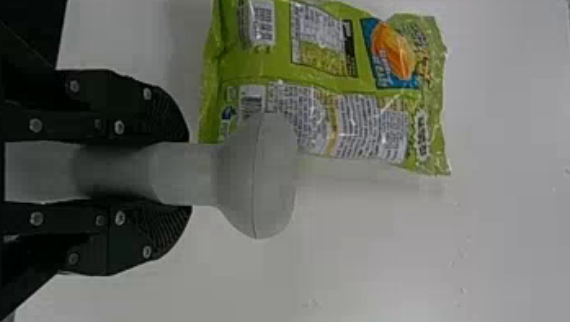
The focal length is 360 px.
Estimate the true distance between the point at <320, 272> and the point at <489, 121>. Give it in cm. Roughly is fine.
Estimated: 27 centimeters.
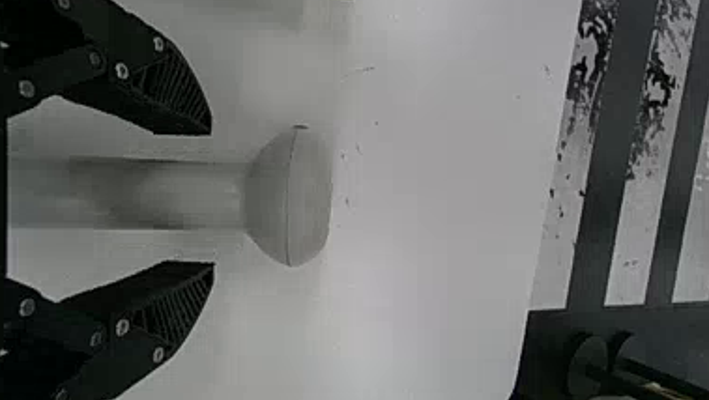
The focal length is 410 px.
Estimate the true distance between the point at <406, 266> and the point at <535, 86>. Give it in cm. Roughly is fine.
Estimated: 20 centimeters.
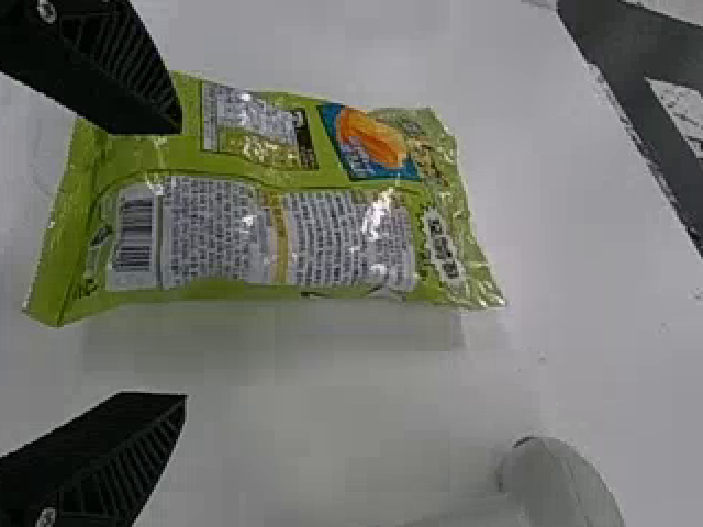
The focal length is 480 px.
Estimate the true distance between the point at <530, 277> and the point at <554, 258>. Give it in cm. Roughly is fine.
Estimated: 4 centimeters.
